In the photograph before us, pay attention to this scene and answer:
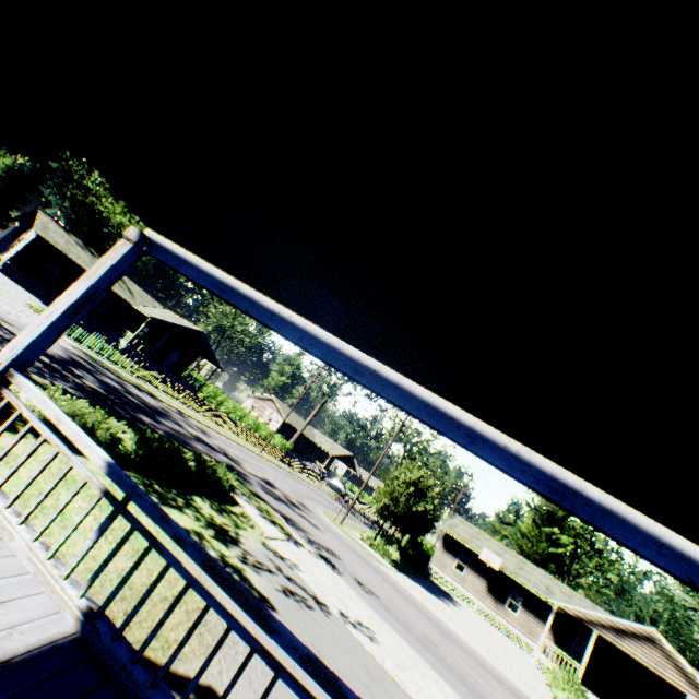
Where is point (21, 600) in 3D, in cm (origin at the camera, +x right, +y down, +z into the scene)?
(-276, 211, 294)

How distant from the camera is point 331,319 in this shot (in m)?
3.55

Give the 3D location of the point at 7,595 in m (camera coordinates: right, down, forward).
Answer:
(-2.83, 2.04, 2.89)

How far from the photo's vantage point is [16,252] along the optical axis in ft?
99.6

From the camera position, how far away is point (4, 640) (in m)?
2.57

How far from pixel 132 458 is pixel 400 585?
17.0 meters

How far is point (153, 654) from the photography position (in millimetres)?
4621

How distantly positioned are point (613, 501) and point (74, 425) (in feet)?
17.8

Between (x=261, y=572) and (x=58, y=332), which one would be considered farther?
(x=261, y=572)

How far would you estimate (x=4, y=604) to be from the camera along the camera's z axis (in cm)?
281

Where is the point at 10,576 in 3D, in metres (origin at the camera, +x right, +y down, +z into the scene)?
(-2.98, 1.99, 3.07)

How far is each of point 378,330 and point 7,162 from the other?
117 meters

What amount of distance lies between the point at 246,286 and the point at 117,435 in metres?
7.95

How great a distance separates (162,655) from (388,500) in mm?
23307

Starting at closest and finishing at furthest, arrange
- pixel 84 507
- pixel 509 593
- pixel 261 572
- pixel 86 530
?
pixel 86 530, pixel 84 507, pixel 261 572, pixel 509 593

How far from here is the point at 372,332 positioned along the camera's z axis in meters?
3.18

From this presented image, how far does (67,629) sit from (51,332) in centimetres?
327

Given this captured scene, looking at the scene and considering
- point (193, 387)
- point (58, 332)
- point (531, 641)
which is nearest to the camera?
point (58, 332)

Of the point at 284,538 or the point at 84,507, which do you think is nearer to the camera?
the point at 84,507

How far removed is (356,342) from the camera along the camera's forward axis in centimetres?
368

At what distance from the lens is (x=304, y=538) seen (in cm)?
1529

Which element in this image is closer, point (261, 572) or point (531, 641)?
point (261, 572)

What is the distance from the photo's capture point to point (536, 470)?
317 cm
